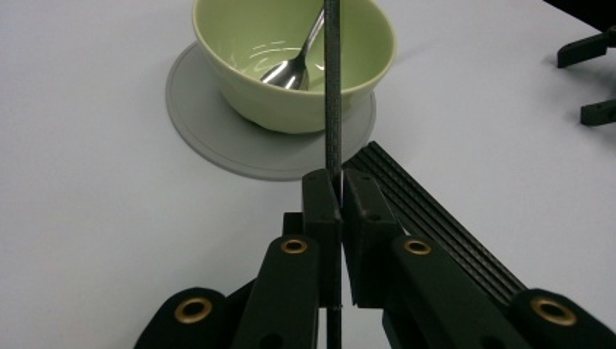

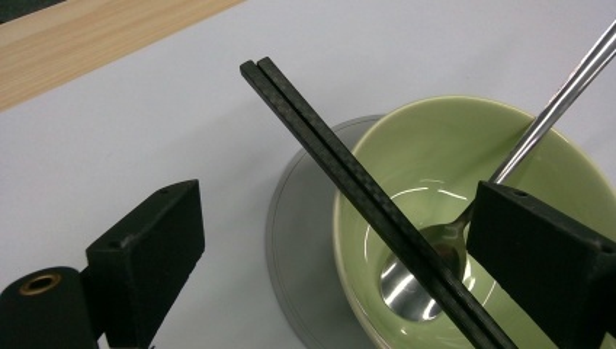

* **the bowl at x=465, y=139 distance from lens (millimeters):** 158
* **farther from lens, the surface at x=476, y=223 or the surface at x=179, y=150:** surface at x=179, y=150
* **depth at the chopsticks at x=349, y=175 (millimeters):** 116
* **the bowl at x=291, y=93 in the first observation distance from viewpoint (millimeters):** 155
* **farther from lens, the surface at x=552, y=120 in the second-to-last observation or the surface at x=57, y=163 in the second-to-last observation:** surface at x=552, y=120 in the second-to-last observation
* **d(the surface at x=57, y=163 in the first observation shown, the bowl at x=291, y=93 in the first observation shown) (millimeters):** 151
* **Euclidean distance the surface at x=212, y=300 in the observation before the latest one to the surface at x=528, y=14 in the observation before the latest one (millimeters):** 489
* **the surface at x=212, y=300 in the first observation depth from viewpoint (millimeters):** 59
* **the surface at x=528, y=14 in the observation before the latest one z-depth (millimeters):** 385
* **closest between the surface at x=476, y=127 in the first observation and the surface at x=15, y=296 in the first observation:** surface at x=15, y=296 in the first observation
